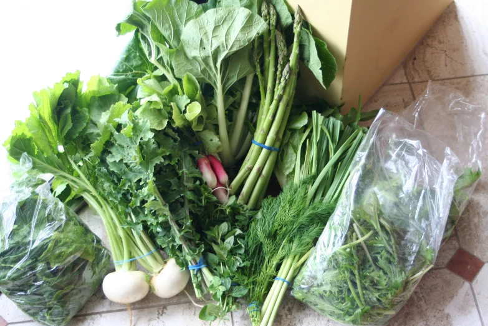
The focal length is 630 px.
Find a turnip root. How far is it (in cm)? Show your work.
Pixel: (125, 286)
Edge pixels: (102, 287), (148, 285)
Size in the image = √((148 − 102)² + (287 − 285)²) = 46 px
Actual size ≈ 5.7 cm
Depth = focal length × actual size / size in the image = 630 × 5.7 / 46 = 78.1 cm
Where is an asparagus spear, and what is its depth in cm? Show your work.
Pixel: (275, 125)
Edge pixels: (245, 203), (300, 9)
Size in the image = √((300 − 245)² + (203 − 9)²) = 202 px
Actual size ≈ 26.1 cm
Depth = focal length × actual size / size in the image = 630 × 26.1 / 202 = 81.4 cm
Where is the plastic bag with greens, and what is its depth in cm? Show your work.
Pixel: (454, 135)
Edge pixels: (439, 85), (448, 237)
Size in the image = √((448 − 439)² + (237 − 85)²) = 152 px
Actual size ≈ 20.7 cm
Depth = focal length × actual size / size in the image = 630 × 20.7 / 152 = 85.8 cm
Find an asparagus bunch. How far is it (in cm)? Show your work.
Pixel: (269, 106)
Edge pixels: (250, 207), (297, 7)
Size in the image = √((297 − 250)² + (207 − 7)²) = 205 px
Actual size ≈ 26.7 cm
Depth = focal length × actual size / size in the image = 630 × 26.7 / 205 = 82.1 cm
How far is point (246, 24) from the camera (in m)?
0.77
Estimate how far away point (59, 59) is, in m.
0.98
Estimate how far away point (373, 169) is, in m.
0.76
